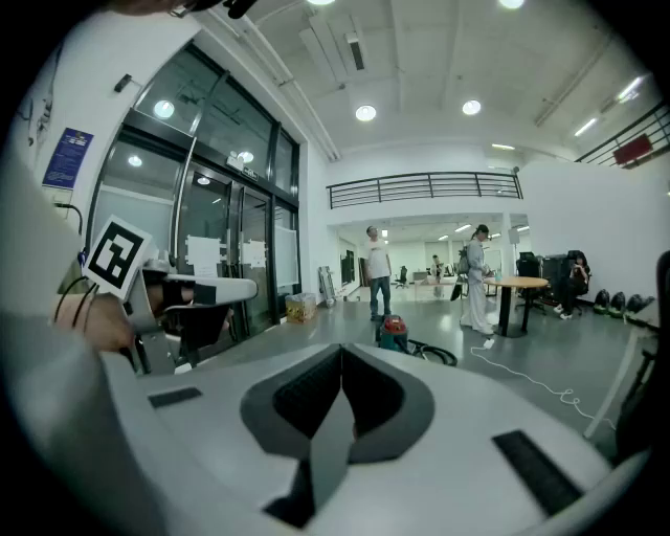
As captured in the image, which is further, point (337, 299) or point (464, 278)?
point (337, 299)

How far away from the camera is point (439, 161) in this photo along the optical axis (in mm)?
3973

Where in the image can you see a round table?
(518, 282)

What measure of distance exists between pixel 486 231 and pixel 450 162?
3636 mm

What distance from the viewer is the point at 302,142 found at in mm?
3730

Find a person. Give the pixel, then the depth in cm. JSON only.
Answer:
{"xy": [377, 271], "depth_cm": 311.1}

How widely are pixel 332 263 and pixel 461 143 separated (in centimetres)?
611.1

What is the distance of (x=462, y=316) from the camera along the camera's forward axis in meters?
2.189

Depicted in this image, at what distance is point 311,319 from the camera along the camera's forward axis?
3.230 metres

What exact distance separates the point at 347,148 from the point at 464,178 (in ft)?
12.955

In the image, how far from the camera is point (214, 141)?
1.650 meters

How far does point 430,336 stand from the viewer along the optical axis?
2024 mm

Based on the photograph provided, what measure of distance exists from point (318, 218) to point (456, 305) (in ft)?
14.165

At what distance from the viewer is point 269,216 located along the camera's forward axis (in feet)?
9.229

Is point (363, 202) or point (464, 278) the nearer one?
point (464, 278)

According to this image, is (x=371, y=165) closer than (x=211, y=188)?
No

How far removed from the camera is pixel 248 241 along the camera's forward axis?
2.365 meters

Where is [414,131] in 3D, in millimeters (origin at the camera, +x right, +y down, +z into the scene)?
(2301, -4281, 3826)

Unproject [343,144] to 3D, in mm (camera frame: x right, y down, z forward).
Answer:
(87, -4105, 4564)
